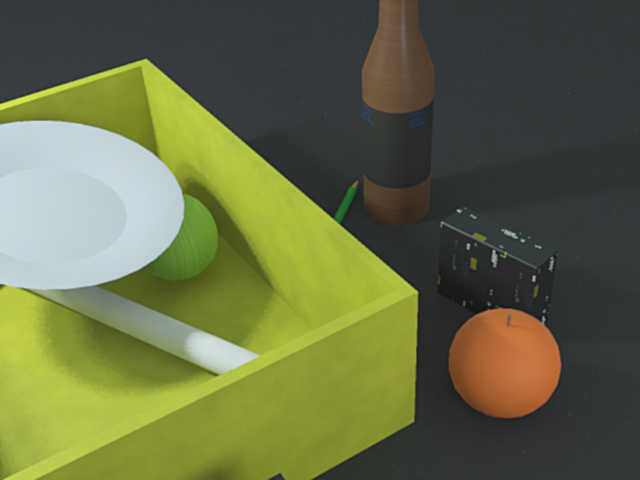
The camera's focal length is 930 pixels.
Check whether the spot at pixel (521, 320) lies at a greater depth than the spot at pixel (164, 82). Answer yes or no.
No.

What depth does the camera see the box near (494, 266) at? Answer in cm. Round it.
69

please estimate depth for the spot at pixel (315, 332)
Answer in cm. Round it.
55

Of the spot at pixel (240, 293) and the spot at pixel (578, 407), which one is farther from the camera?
spot at pixel (240, 293)

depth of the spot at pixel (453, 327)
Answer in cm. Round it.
72

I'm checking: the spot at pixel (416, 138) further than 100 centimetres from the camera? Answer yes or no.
No.

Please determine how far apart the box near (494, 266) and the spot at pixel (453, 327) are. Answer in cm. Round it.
6

